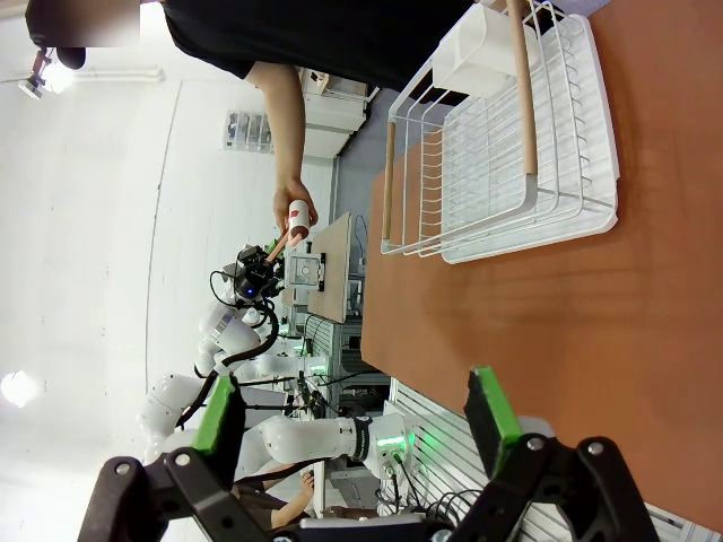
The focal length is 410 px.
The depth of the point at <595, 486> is 0.081 metres.
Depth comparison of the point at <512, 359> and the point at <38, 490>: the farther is the point at <38, 490>.
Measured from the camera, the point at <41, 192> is 3.038 metres away.
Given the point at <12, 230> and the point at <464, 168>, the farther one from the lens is the point at <12, 230>.
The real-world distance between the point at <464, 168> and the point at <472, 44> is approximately 0.305 metres.
